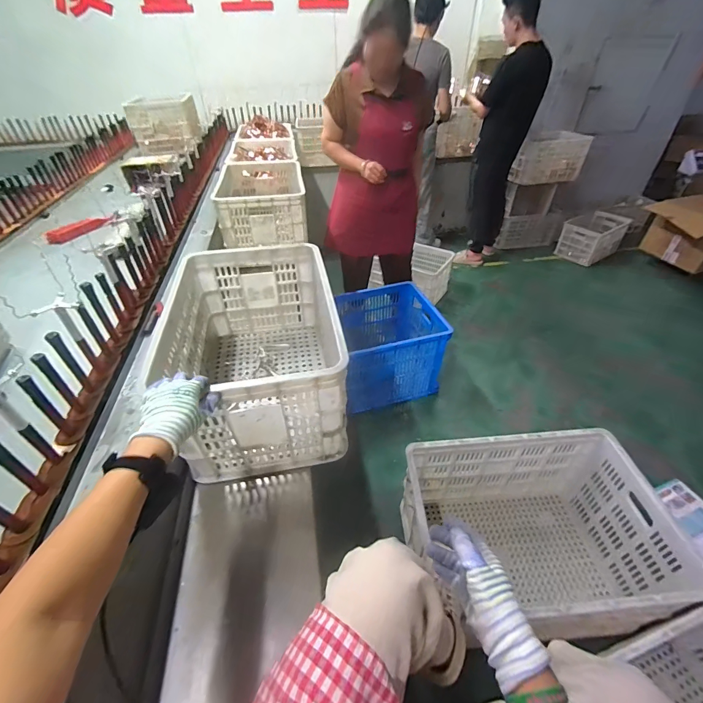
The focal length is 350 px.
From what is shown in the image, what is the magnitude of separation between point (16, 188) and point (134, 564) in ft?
5.741

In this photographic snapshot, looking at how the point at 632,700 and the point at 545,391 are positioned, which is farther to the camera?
the point at 545,391

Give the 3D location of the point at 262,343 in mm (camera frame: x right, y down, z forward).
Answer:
(-278, -24, 1081)

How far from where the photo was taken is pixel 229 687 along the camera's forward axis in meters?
0.534

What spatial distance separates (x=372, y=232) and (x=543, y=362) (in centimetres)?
139.1

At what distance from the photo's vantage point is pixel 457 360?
2.572m

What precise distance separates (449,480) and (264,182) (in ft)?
5.533

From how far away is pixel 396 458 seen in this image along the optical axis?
62.96 inches

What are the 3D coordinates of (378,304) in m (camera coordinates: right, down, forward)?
(0.157, -0.277, 2.048)

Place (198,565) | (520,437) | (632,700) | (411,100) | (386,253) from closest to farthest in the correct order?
(632,700)
(198,565)
(520,437)
(411,100)
(386,253)

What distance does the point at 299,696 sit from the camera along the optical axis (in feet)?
1.217

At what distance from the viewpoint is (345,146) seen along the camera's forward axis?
162.6 cm

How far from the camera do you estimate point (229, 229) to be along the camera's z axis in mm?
1389

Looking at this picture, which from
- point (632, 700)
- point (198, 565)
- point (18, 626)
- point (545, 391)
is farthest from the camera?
point (545, 391)

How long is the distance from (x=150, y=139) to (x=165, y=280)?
5.985 ft

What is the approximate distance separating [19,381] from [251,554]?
482 mm

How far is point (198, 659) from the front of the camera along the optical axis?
0.553 m

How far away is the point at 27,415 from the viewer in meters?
0.555

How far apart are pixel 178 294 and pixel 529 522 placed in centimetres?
152.0

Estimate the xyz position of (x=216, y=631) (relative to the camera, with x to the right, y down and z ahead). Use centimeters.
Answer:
(-22.6, 47.1, 58.4)

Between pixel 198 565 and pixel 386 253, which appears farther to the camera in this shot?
pixel 386 253

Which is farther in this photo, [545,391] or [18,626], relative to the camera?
[545,391]

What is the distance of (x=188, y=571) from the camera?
641mm
